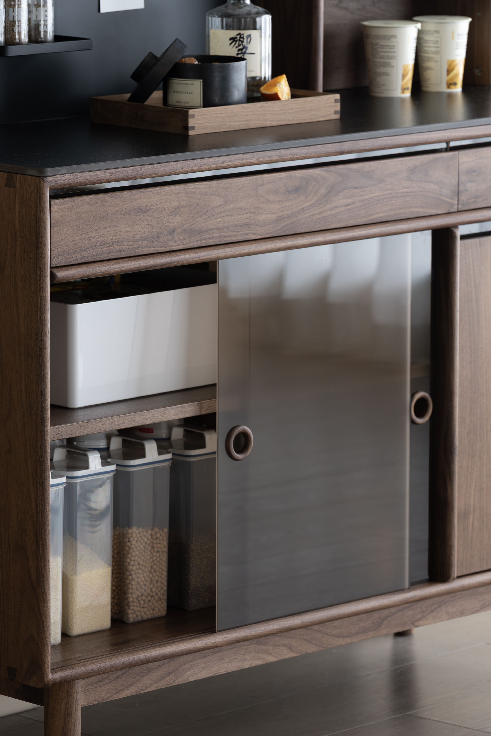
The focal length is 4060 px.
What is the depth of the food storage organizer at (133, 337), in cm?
586.2
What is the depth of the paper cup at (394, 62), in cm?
630.4
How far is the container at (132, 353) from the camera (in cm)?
586.2
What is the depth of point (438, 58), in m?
6.336
